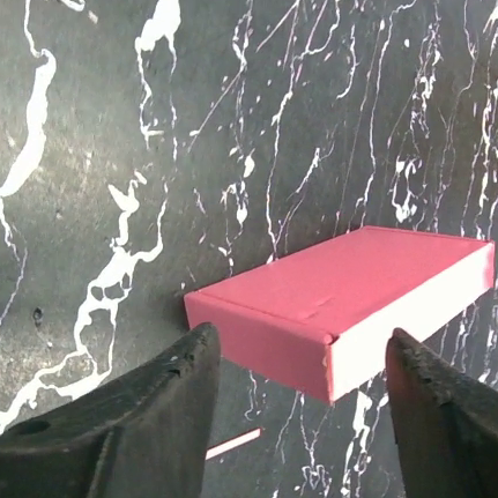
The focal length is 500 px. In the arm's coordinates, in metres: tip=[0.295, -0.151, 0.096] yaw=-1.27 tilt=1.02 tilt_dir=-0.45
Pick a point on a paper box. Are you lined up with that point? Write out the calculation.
Paper box: at (305, 314)
Where the gripper would land if lowered straight down: (153, 291)
Offset right in the image ≈ 0.024 m
Offset up in the image ≈ -0.003 m
Image right, in the arm's axes = (cos(yaw), sin(yaw)) = (cos(-1.27), sin(-1.27)) = (0.296, -0.955)
Image up, in the arm's axes = (-sin(yaw), cos(yaw)) = (0.955, 0.296)
Move = offset right · image right + offset up · image up = 0.024 · (0.296, -0.955) + (-0.003) · (0.955, 0.296) = (0.004, -0.024) m
Target = tip + move = (0.295, -0.151) + (0.004, -0.024) = (0.299, -0.175) m
Distance to move = √(0.004² + (-0.024)²) = 0.024 m
Lined up (within 0.02 m)? 0.024 ≥ 0.02, so no
